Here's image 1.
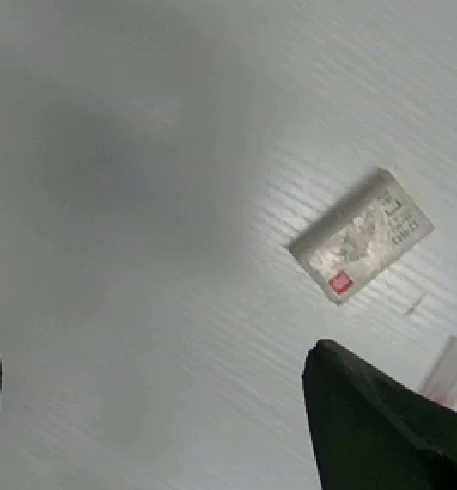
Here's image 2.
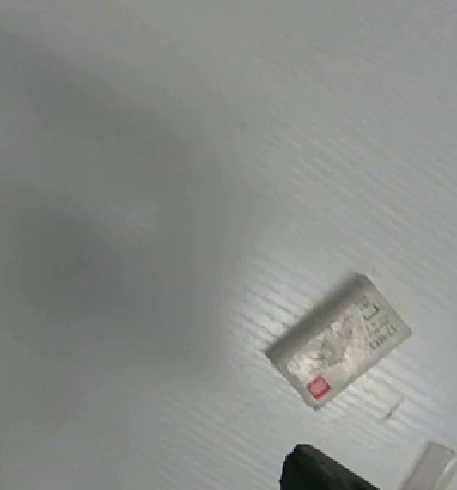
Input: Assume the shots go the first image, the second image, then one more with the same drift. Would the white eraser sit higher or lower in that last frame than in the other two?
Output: Lower.
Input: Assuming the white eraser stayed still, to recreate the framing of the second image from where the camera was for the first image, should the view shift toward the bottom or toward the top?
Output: Toward the top.
